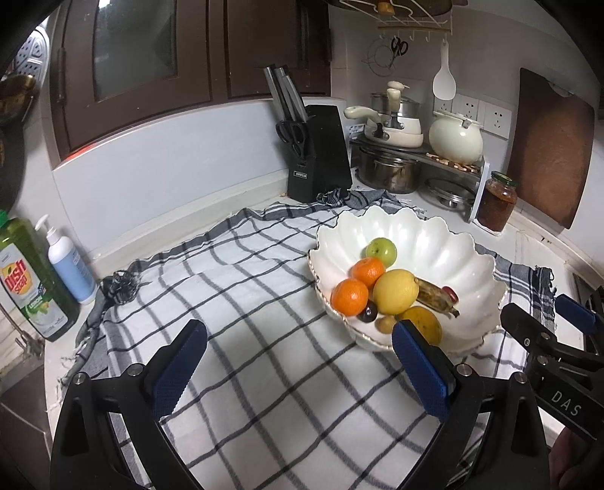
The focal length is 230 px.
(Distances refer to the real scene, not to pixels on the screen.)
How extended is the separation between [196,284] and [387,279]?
0.912 ft

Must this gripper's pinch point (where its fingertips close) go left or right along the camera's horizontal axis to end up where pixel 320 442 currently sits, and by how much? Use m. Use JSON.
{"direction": "right", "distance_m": 0.021}

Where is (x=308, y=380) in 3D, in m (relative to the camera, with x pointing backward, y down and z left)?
(-0.227, 0.135, -0.010)

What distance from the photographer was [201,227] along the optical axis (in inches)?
18.49

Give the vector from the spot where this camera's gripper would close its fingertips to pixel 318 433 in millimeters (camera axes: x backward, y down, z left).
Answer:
(-48, 139, -19)

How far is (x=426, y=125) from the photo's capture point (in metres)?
0.575

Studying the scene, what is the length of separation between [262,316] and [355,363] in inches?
5.28

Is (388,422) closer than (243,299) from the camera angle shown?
Yes

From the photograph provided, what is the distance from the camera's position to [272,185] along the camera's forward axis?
55.9 centimetres

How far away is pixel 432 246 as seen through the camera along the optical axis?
0.356 meters

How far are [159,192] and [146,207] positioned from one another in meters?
0.041

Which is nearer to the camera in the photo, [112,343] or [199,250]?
[112,343]

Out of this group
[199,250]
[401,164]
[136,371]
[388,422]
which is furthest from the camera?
[401,164]

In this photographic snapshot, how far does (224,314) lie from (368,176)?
0.533 metres

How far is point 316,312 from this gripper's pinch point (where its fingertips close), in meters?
0.176

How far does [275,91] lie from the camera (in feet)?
1.269

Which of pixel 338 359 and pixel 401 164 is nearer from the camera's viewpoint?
pixel 338 359

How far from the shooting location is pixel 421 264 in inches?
13.96

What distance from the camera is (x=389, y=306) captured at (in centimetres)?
25.1

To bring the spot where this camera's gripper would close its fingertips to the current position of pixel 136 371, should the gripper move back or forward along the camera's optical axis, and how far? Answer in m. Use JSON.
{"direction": "back", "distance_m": 0.070}

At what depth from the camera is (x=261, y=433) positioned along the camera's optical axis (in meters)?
0.178

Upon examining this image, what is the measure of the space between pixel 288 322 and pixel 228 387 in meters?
0.113

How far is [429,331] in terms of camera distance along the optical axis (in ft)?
0.683

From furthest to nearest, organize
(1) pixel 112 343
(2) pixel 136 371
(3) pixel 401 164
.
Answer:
1. (3) pixel 401 164
2. (1) pixel 112 343
3. (2) pixel 136 371

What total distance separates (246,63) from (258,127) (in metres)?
0.188

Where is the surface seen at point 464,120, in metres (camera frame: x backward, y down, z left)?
(-0.380, -0.327, -0.395)

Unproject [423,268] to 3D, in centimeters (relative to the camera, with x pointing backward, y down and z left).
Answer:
(-35.0, 2.0, -20.8)
